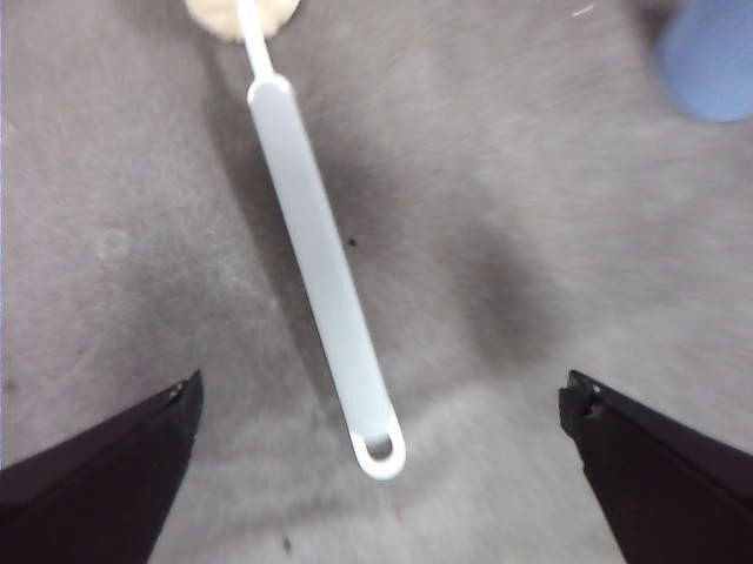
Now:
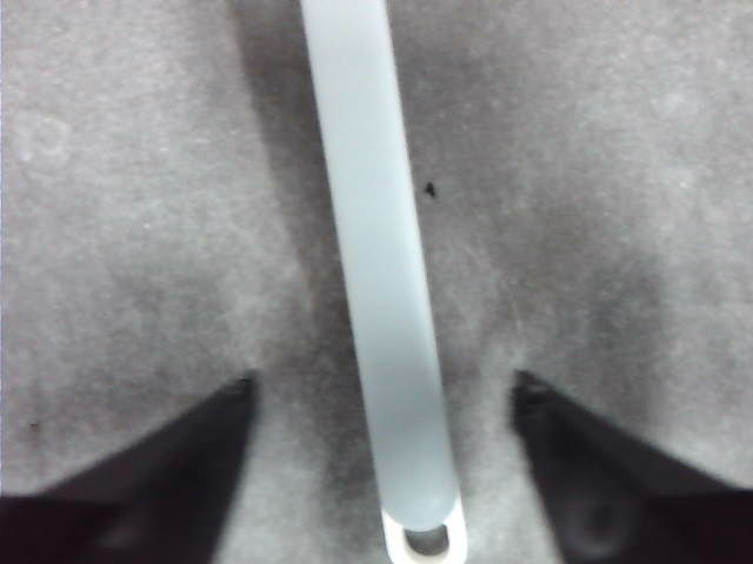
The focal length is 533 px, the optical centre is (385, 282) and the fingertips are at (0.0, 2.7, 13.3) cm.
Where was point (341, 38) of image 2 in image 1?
[288, 164]
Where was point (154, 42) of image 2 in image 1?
[174, 178]
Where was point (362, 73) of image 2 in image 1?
[304, 183]
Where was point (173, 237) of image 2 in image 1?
[199, 291]
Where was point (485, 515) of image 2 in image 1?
[414, 430]
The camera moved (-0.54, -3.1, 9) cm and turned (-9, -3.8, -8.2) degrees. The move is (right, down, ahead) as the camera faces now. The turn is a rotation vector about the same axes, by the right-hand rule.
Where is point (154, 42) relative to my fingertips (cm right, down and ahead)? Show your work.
Same point in image 1: (174, 178)
Lens distortion: small
Without the rotation = (174, 178) rotated by (9, 3.8, 8.2) degrees = (228, 63)
Parallax in x = 228 − 154 = 74 px
Pixels from centre = 228 − 385 = -157 px
Depth = (focal length × move right − pixels from centre × move ahead) ÷ parallax = (533 × (-0.54) − (-157) × 9) ÷ 74 = (-287.82 − (-1413)) ÷ 74 = 1125.18 ÷ 74 = 15.2 cm
Right of the camera = (x − centre x) × depth ÷ focal length = (154 − 385) × 15.2 ÷ 533 = -6.6 cm
Down from the camera = (y − centre y) × depth ÷ focal length = (42 − 282) × 15.2 ÷ 533 = -6.8 cm
Offset = (right, down, depth) − fingertips = (-6.6, -6.8, 15.2) − (0.0, 2.7, 13.3) = (-6.6, -9.5, 1.9) cm
Between the fingers? no
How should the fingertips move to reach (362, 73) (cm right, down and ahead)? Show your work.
Same point in image 1: (304, 183)
Lens distortion: small, but the point shifts too little to triangulate reliably
Depth ≈ 11.5 cm
Right of the camera = (x − centre x) × depth ÷ focal length = (362 − 385) × 11.5 ÷ 533 = -0.5 cm
Down from the camera = (y − centre y) × depth ÷ focal length = (73 − 282) × 11.5 ÷ 533 = -4.5 cm
Offset = (right, down, depth) − fingertips = (-0.5, -4.5, 11.5) − (0.0, 2.7, 13.3) = (-0.5, -7.2, -1.8) cm
Between the fingers? no
